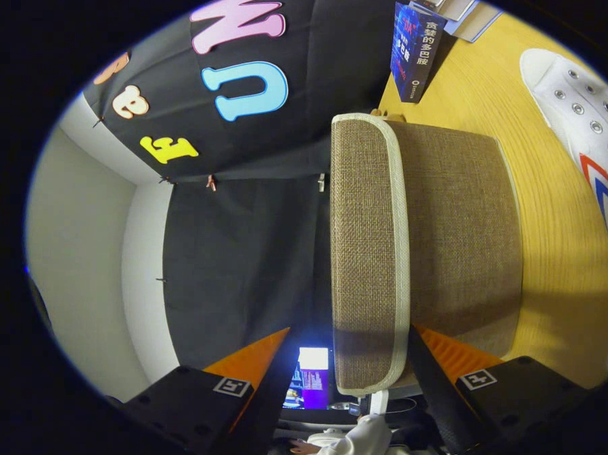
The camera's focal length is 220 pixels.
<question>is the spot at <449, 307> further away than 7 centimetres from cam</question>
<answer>Yes.</answer>
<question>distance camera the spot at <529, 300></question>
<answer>It's 11.3 centimetres away.</answer>
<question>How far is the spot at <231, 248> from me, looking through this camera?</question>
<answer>Maybe 119.1 centimetres.</answer>
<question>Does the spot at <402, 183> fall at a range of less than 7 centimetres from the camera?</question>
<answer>No.</answer>
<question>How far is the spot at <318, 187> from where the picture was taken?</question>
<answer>Looks like 118.4 centimetres.</answer>
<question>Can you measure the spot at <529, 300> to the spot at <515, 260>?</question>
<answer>It comes to 5.1 centimetres.</answer>
